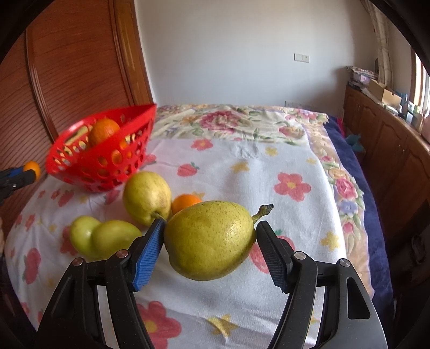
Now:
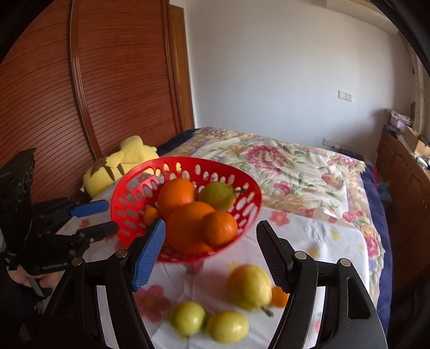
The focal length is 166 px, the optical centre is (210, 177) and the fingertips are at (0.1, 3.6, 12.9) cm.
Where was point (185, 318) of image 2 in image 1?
[77, 229]
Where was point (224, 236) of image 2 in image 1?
[102, 137]
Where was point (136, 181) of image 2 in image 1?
[72, 138]
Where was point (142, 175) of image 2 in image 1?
[77, 133]
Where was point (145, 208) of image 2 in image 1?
[80, 158]
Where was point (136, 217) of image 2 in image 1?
[71, 165]
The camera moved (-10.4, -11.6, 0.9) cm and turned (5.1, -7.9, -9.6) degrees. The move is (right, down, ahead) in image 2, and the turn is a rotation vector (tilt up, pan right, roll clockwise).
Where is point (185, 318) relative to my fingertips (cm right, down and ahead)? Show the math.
Same point in image 1: (77, 229)
Lens distortion: too large to triangulate
Depth by eye ≈ 13.3 cm
Right of the camera ≈ -2.8 cm
Down from the camera ≈ 15.8 cm
From the fingertips = (right, down, depth) - fingertips = (-2.8, 15.8, 13.3) - (0.1, 3.6, 12.9) = (-2.9, 12.2, 0.4) cm
Between the fingers? no
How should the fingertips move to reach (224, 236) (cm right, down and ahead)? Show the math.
Same point in image 1: (102, 137)
Lens distortion: too large to triangulate
Depth by eye ≈ 16.7 cm
Right of the camera ≈ 1.5 cm
Down from the camera ≈ 6.3 cm
From the fingertips = (right, down, depth) - fingertips = (1.5, 6.3, 16.7) - (0.1, 3.6, 12.9) = (1.4, 2.7, 3.8) cm
Between the fingers? no
